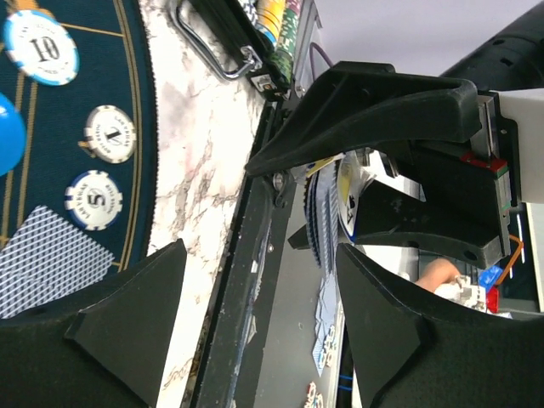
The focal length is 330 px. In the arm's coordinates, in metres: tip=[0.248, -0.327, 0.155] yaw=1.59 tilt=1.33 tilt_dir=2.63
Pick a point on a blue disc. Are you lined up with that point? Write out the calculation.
Blue disc: pixel (12, 127)
Spot straight below the gripper: (72, 249)
Offset right in the picture ≈ -0.043 m
Offset up in the picture ≈ 0.064 m
Picture right, in the arm's axes = (cos(yaw), sin(yaw)) = (cos(1.59), sin(1.59)) = (-0.019, 1.000)
Picture up, in the arm's axes = (-sin(yaw), cos(yaw)) = (-1.000, -0.019)
Move = offset right × picture right + offset up × picture up = -0.043 × (-0.019, 1.000) + 0.064 × (-1.000, -0.019) = (-0.063, -0.044) m
Goal = tip + move = (0.248, -0.327) + (-0.063, -0.044) = (0.185, -0.371) m
Length of the move = √((-0.063)² + (-0.044)²) = 0.077 m
Lined up (within 0.02 m)? 0.077 ≥ 0.02, so no
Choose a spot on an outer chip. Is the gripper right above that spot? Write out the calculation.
Outer chip: pixel (40, 47)
Spot straight below the gripper: (72, 249)
Offset right in the picture ≈ -0.032 m
Offset up in the picture ≈ 0.116 m
Picture right, in the arm's axes = (cos(yaw), sin(yaw)) = (cos(1.59), sin(1.59)) = (-0.019, 1.000)
Picture up, in the arm's axes = (-sin(yaw), cos(yaw)) = (-1.000, -0.019)
Move = offset right × picture right + offset up × picture up = -0.032 × (-0.019, 1.000) + 0.116 × (-1.000, -0.019) = (-0.115, -0.034) m
Goal = tip + move = (0.248, -0.327) + (-0.115, -0.034) = (0.133, -0.361) m
Length of the move = √((-0.115)² + (-0.034)²) = 0.120 m
Lined up (within 0.02 m)? 0.120 ≥ 0.02, so no
